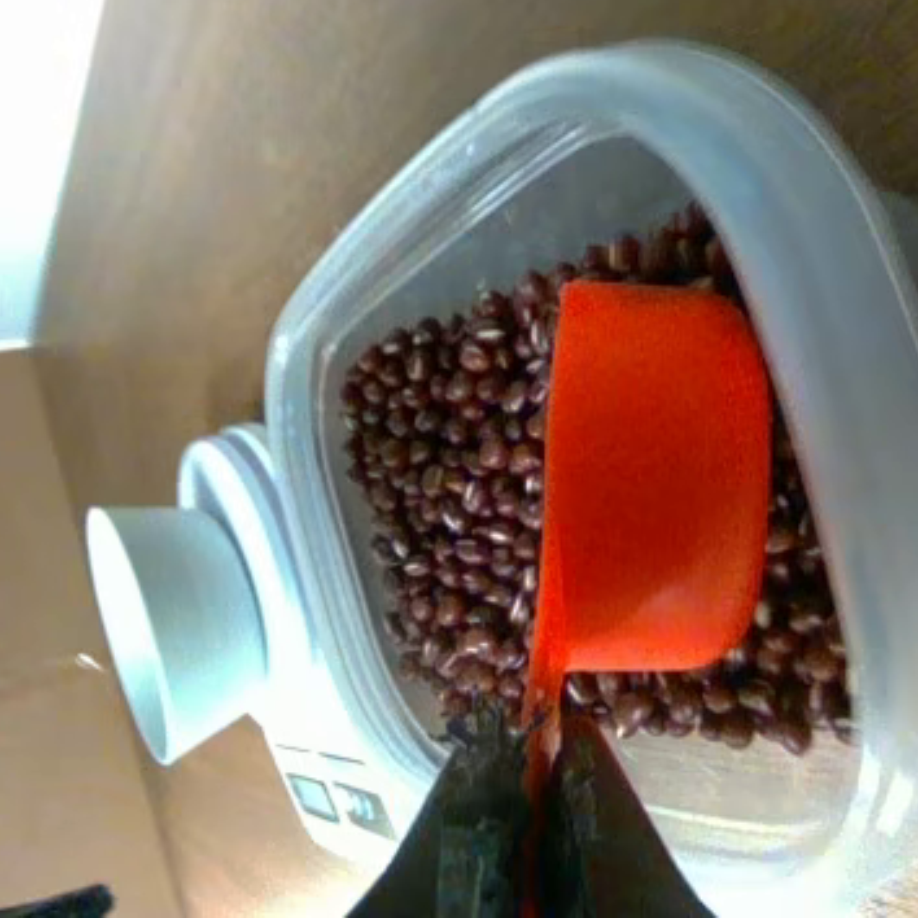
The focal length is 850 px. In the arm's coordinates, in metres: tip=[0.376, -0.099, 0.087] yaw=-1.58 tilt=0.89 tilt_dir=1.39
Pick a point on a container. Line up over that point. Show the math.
Container: at (634, 128)
Where the gripper would land: (818, 617)
Gap right in the image: about -0.013 m
Gap up in the image: about 0.068 m
Image right, in the arm's axes = (cos(yaw), sin(yaw)) = (cos(-1.58), sin(-1.58)) = (-0.009, -1.000)
Image up, in the arm's axes = (-sin(yaw), cos(yaw)) = (1.000, -0.009)
Move = gap right * image right + gap up * image up = -0.013 * (-0.009, -1.000) + 0.068 * (1.000, -0.009) = (0.068, 0.012) m
Goal = tip + move = (0.376, -0.099) + (0.068, 0.012) = (0.444, -0.087) m
Length of the move = sqrt(0.068^2 + 0.012^2) = 0.069 m
Lined up to begin with (within 0.02 m)? 0.069 >= 0.02, so no
